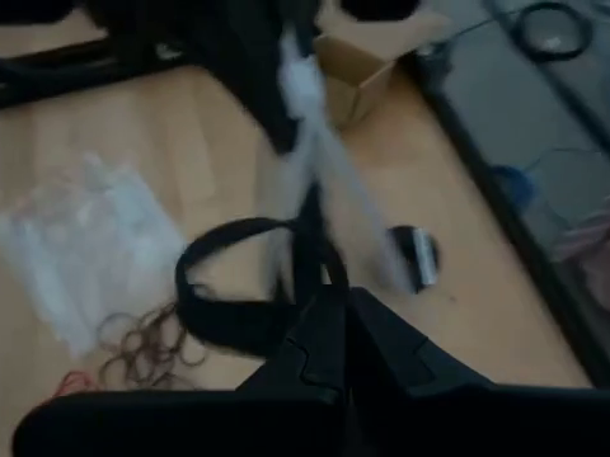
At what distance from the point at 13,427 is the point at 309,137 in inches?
17.14

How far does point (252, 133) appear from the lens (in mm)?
536

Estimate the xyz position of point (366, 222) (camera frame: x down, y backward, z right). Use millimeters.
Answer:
(-6, -476, 71)

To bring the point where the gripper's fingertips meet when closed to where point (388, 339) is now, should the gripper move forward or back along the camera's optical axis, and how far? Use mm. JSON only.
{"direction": "back", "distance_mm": 38}

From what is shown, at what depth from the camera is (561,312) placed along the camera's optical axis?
1.379ft

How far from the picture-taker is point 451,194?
1.625 ft

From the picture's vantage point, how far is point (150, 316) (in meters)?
0.427

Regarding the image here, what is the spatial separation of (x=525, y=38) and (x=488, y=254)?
157.4 cm

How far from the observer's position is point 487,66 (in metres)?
1.592

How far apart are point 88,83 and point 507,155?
1.297 metres

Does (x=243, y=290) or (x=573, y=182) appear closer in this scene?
(x=243, y=290)

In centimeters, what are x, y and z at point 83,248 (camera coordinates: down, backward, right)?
(2.2, -46.0, -25.1)

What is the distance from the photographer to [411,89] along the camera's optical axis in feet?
1.876

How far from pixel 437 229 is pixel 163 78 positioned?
1.403 feet

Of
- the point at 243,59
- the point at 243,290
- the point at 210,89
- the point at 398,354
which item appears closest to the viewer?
the point at 398,354

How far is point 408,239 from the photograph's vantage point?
16.98 inches

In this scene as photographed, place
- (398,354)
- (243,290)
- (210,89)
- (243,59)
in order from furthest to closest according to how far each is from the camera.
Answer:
(210,89), (243,290), (243,59), (398,354)

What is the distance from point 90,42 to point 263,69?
1.943 feet

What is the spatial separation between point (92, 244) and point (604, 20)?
212.2cm

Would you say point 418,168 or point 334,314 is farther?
point 418,168

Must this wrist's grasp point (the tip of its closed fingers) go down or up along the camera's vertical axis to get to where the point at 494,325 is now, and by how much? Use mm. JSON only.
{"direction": "down", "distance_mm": 82}

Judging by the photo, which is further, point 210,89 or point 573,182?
point 573,182

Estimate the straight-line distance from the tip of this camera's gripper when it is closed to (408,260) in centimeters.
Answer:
33.1

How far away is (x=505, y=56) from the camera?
1.615m

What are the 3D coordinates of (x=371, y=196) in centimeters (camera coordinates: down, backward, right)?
(-3.9, -49.5, 8.0)

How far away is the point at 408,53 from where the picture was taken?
57.8cm

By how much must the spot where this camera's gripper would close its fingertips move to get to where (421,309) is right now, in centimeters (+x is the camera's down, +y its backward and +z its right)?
(6.6, -32.3, 11.3)
